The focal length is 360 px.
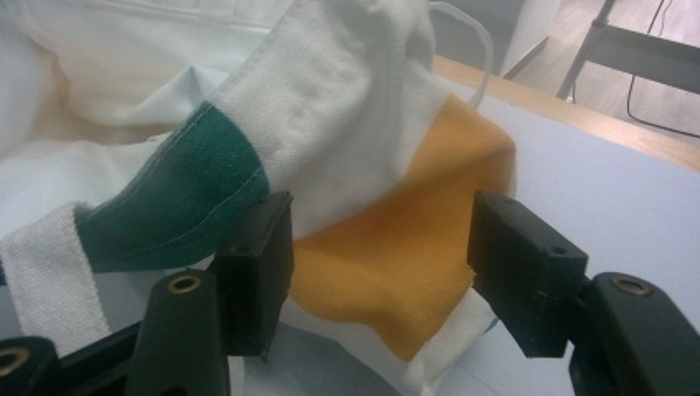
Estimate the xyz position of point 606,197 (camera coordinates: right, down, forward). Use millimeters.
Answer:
(219, 0, 303)

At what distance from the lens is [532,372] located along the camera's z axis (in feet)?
0.652

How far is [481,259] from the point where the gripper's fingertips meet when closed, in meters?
0.034

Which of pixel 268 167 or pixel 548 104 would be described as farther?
pixel 548 104

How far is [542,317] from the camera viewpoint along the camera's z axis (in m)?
0.071

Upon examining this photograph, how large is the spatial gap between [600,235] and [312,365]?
23.2 centimetres

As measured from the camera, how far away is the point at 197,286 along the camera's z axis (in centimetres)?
6.5

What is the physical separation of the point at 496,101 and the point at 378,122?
0.340 m

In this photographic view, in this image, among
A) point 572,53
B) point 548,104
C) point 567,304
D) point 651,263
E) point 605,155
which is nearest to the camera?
point 567,304

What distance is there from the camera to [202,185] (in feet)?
0.410

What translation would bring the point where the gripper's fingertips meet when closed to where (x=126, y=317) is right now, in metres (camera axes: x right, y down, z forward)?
(-0.141, 0.065, 0.098)

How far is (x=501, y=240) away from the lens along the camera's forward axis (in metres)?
0.084

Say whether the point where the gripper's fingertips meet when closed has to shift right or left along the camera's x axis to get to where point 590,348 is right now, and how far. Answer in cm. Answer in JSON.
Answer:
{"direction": "right", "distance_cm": 3.3}

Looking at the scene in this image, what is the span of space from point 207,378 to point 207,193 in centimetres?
8.2

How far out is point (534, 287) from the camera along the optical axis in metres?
0.072

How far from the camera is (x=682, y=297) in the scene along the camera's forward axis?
0.766 ft

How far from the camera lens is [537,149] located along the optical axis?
0.349 metres

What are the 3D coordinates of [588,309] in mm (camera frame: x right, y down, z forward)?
(43, 20, 65)

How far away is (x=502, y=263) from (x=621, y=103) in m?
2.073

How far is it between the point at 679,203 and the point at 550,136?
119mm

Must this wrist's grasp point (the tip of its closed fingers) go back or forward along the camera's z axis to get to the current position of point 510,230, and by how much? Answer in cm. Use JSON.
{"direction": "back", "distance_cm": 3.2}

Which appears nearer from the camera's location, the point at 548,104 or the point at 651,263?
the point at 651,263

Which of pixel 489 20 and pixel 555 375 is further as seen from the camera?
pixel 489 20

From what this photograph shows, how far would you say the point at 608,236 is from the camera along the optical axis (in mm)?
270

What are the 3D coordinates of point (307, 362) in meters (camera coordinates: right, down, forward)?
(-0.023, 0.093, 0.202)

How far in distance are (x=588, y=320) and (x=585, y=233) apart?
24.9cm

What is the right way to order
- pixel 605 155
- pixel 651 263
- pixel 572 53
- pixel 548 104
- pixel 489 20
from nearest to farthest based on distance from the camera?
1. pixel 651 263
2. pixel 605 155
3. pixel 548 104
4. pixel 489 20
5. pixel 572 53
